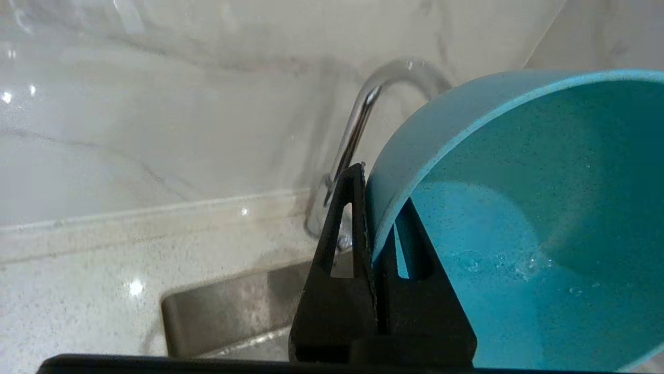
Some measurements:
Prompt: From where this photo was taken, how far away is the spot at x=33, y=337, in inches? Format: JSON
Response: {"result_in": 15.2}

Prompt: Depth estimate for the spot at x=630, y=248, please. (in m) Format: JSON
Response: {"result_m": 0.146}

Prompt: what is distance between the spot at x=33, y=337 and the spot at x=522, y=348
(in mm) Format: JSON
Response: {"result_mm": 498}

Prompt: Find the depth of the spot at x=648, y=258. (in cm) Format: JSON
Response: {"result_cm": 14.2}

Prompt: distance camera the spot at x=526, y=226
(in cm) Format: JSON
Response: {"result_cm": 17.2}

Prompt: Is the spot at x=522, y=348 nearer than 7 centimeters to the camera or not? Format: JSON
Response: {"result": false}

